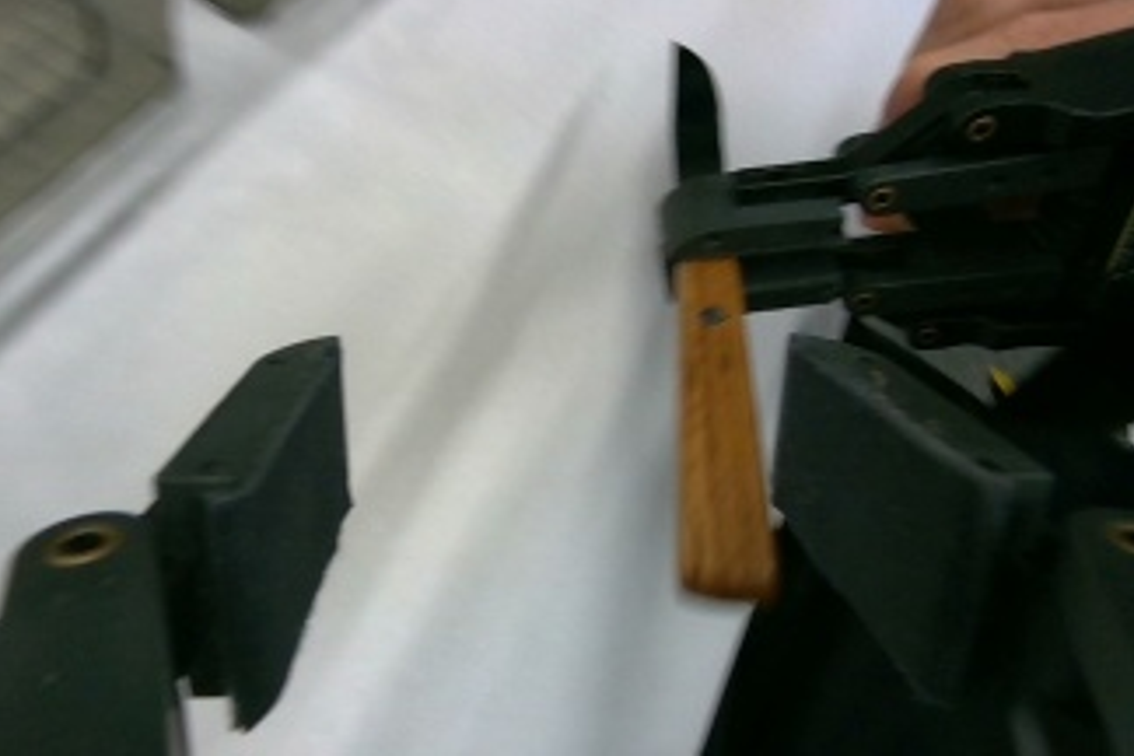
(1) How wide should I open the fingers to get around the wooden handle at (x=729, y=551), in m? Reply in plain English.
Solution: The span of the wooden handle at (x=729, y=551) from edge to edge is 0.015 m.
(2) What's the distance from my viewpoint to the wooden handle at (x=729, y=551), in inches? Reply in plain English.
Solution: Relative to the camera, the wooden handle at (x=729, y=551) sits at a depth of 5.3 in.
